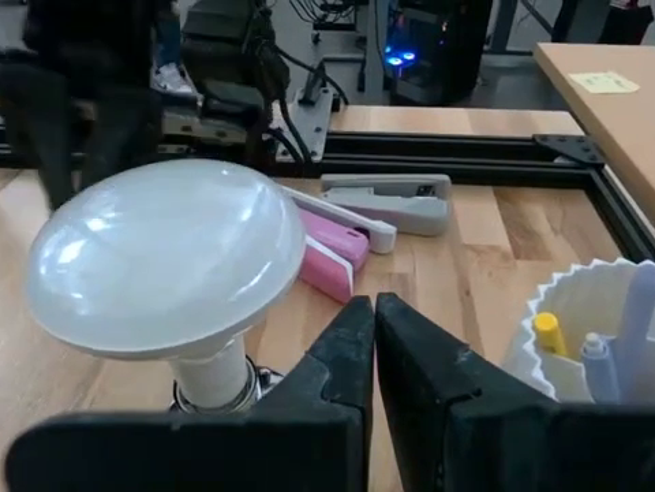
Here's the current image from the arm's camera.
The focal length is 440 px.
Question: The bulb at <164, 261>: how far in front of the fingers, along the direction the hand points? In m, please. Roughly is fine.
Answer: 0.03 metres.

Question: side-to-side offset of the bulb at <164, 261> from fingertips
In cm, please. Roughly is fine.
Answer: 6 centimetres to the left.

